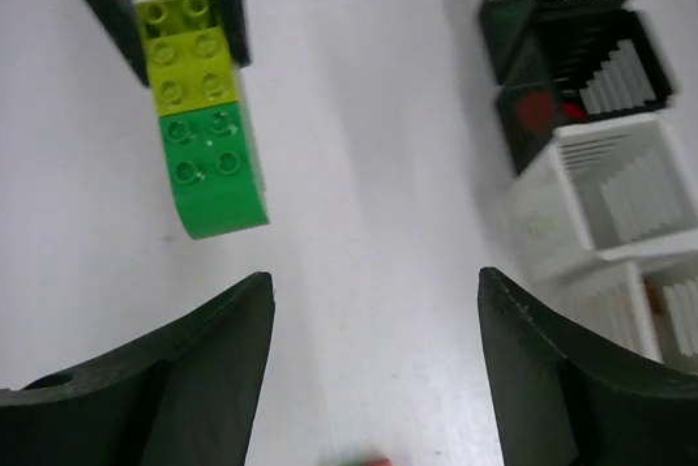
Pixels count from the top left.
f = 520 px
From the wrist camera view, how far is the green lego near 206,141 from the fingertips? Answer in m.
It measures 0.096 m.
Looking at this frame, how far are the fingertips from the white slotted basket near 604,196? Answer in m.
Looks like 0.313 m.
